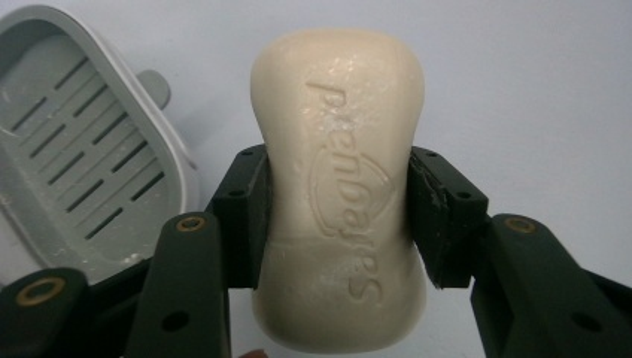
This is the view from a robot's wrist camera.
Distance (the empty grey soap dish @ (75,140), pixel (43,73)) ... 3.5 cm
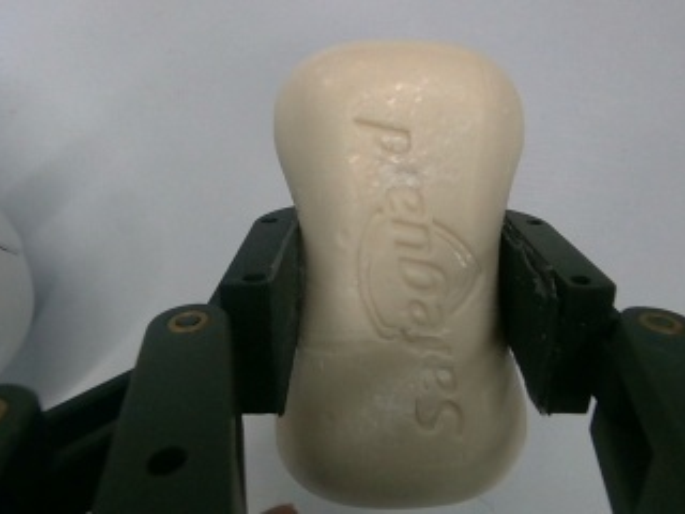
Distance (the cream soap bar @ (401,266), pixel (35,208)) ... 16.7 cm
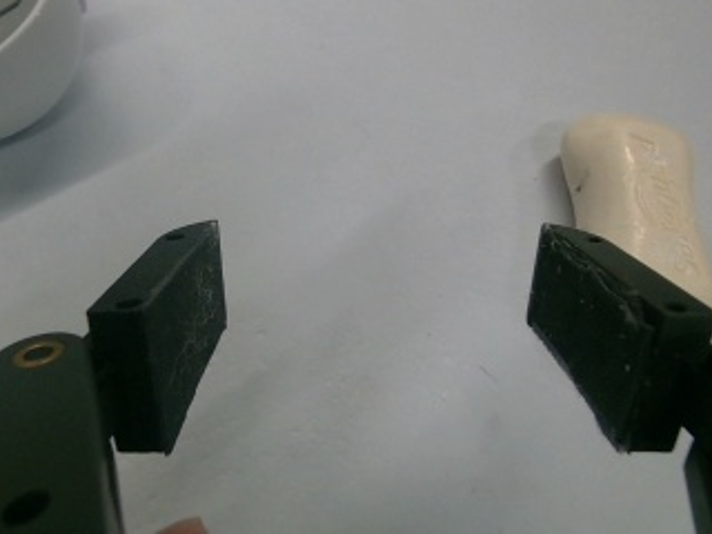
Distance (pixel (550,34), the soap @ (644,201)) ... 12.0 cm
